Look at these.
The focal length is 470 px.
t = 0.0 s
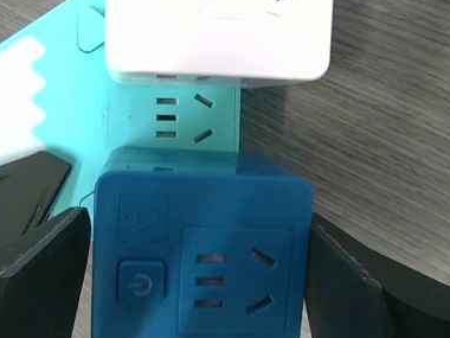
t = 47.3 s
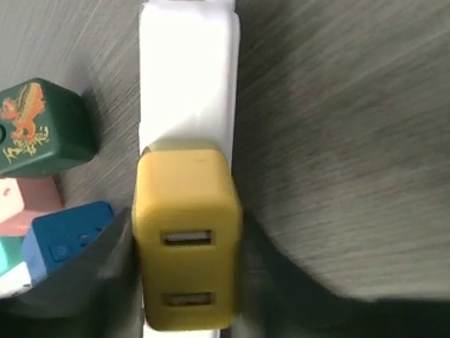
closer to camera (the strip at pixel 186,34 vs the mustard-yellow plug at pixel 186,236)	the mustard-yellow plug
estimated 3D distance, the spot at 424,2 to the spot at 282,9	2.2 in
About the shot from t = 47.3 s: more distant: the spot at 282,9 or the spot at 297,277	the spot at 282,9
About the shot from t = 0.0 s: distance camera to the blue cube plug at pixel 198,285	4.8 in
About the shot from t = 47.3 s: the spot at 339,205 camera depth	6.9 in
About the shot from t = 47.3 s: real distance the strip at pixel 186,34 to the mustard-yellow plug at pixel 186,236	2.5 in
